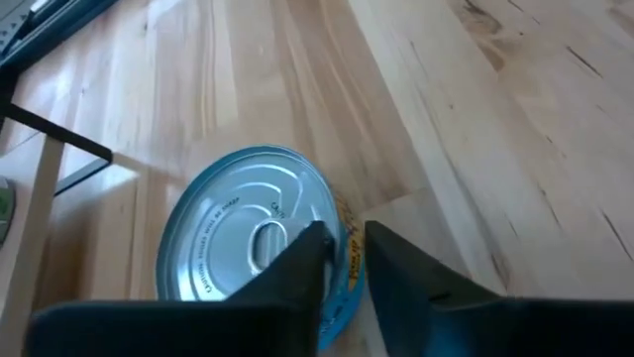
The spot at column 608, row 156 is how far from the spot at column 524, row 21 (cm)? approx. 7.1 cm
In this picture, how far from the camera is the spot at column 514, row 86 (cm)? approx. 13.2 cm
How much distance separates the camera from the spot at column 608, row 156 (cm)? approx. 10.9 cm
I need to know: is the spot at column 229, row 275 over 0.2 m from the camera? no
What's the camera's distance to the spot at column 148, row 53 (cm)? approx. 28.4 cm
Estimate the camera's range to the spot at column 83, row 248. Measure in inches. approx. 8.6 in
